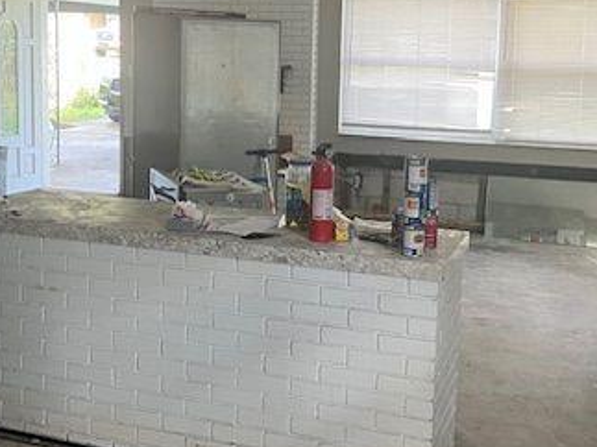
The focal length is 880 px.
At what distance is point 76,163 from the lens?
10.4 meters

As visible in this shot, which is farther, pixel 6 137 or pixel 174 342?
pixel 6 137

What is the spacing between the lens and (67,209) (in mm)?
3434

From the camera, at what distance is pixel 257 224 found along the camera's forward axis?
10.4ft

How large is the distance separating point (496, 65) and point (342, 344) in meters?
4.63

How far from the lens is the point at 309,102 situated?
6933mm

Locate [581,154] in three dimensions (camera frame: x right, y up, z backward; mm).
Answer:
(2214, 549, -6920)

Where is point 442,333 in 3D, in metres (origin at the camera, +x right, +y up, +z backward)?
(0.47, -0.35, -2.93)

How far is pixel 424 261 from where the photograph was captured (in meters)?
2.82

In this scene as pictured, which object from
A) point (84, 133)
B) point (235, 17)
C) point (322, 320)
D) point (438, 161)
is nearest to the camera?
point (322, 320)

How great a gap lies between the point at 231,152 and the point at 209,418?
314 cm

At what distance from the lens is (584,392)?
4119 mm

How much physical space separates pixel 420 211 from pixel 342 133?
4605 millimetres

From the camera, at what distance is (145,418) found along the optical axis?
128 inches

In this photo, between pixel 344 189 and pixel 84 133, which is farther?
pixel 84 133

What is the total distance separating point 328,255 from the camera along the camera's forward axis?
2.89 metres

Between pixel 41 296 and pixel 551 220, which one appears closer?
pixel 41 296

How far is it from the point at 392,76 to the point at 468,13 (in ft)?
2.61

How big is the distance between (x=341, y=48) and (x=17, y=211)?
4370 millimetres

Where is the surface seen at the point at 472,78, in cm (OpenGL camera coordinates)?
(141, 118, -710)

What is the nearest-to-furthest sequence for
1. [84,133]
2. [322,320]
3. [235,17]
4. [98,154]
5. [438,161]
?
[322,320] < [235,17] < [438,161] < [98,154] < [84,133]

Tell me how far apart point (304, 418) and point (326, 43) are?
476 cm

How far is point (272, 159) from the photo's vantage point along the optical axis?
6376 mm
